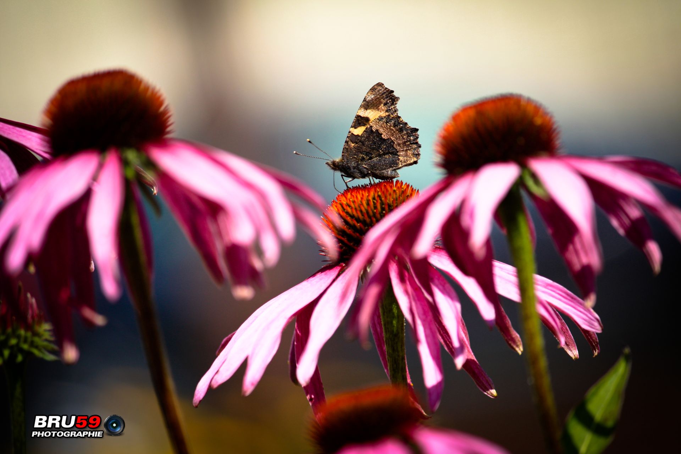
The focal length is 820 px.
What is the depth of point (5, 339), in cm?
28.9
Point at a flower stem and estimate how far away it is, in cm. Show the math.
Position in the image: (393, 337)
Opposite edges: (388, 284), (399, 384)
Apparent size = √((399 - 388)² + (384 - 284)²) = 101 px
Actual size ≈ 2.9 cm
Depth = focal length × actual size / apparent size = 820 × 2.9 / 101 = 23.5 cm
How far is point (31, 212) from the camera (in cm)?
16.8
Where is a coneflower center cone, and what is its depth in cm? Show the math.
Position in the image: (105, 113)
Opposite edges: (43, 121), (166, 106)
Apparent size = √((166 - 43)² + (121 - 106)²) = 124 px
Actual size ≈ 3.1 cm
Depth = focal length × actual size / apparent size = 820 × 3.1 / 124 = 20.5 cm
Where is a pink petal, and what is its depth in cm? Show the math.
Position in the image: (420, 329)
Opposite edges: (396, 263), (436, 408)
Apparent size = √((436 - 396)² + (408 - 263)²) = 150 px
Actual size ≈ 4.2 cm
Depth = focal length × actual size / apparent size = 820 × 4.2 / 150 = 23.0 cm
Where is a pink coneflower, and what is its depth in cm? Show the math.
Position in the image: (390, 284)
Opposite edges: (224, 342), (581, 301)
Apparent size = √((581 - 224)² + (342 - 301)²) = 359 px
Actual size ≈ 10.3 cm
Depth = focal length × actual size / apparent size = 820 × 10.3 / 359 = 23.5 cm
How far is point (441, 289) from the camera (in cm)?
23.7
